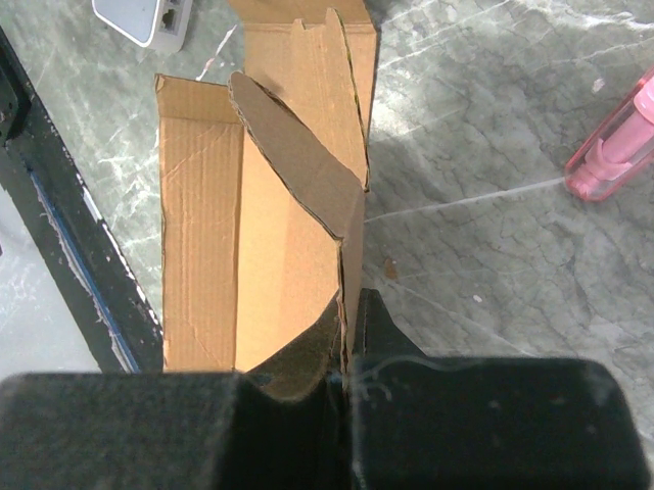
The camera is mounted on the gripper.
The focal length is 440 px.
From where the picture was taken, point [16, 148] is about 18.3 inches away.
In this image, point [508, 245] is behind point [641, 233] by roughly 1.3 inches.
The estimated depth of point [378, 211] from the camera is 9.3 inches.
